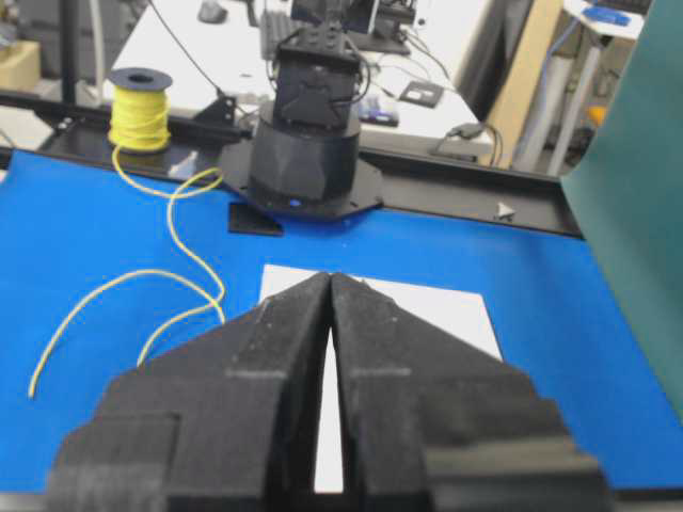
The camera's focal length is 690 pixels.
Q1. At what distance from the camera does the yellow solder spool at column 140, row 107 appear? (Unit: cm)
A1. 84.8 centimeters

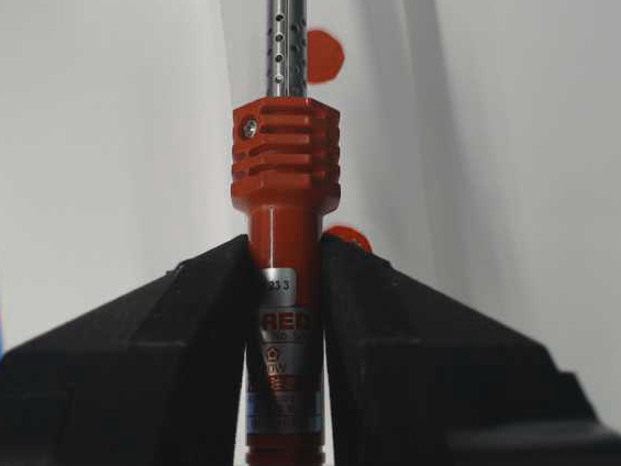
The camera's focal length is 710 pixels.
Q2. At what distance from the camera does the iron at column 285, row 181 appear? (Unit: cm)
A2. 14.7 centimeters

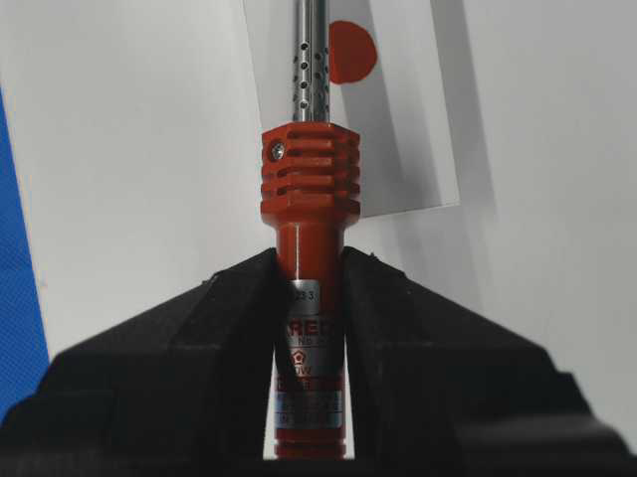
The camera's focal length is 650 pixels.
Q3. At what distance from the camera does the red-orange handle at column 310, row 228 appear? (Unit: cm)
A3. 14.9 centimeters

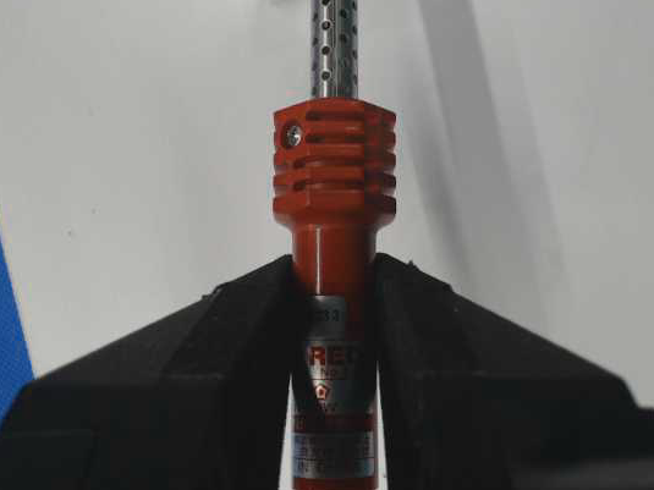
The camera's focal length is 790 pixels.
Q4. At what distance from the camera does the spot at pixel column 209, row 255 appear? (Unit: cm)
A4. 21.2 centimeters

